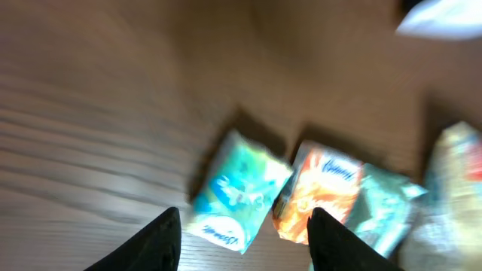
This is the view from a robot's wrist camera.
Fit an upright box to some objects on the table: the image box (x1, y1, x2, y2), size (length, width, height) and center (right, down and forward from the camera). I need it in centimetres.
1. teal snack packet: [186, 131, 292, 254], [7.5, 5.1, 3.4], [-0.4, 4.0, 18.5] cm

